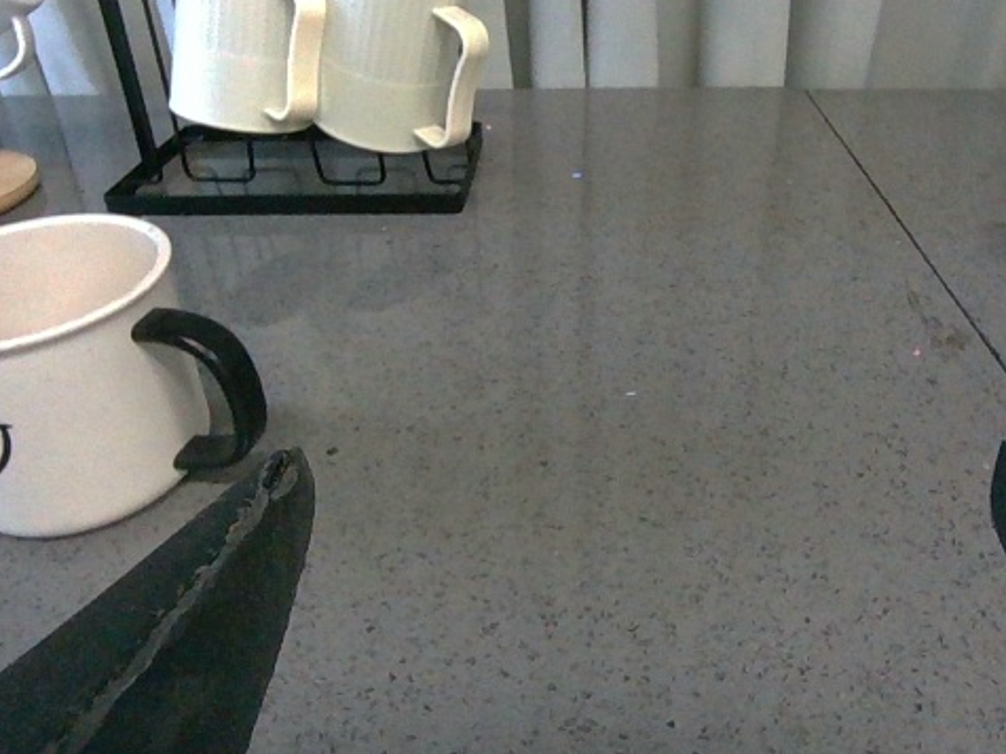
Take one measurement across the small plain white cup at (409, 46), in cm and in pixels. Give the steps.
Real size ≈ 8.7 cm
Opposite edges: (324, 42), (486, 51)
Apparent size = √((486 − 324)² + (51 − 42)²) = 162 px
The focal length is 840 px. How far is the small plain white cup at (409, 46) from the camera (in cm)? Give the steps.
Depth = focal length × real size / apparent size = 840 × 8.7 / 162 = 45.1 cm
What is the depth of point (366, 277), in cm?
45.2
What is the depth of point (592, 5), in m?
0.713
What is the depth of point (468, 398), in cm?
36.2
